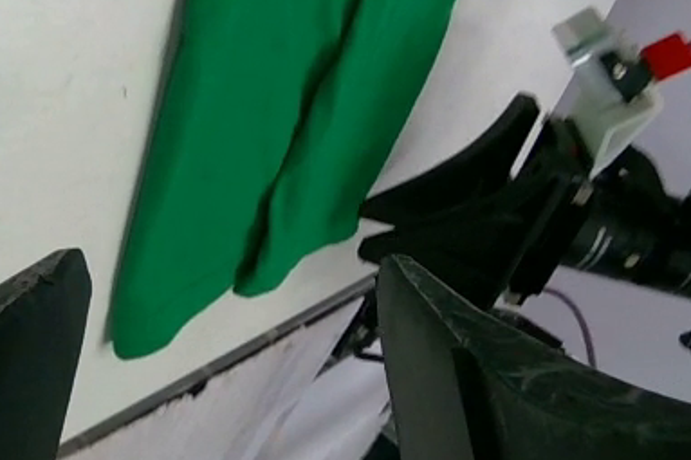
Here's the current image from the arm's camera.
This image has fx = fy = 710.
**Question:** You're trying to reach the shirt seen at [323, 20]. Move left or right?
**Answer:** Right

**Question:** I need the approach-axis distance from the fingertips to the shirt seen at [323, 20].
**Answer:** 162mm

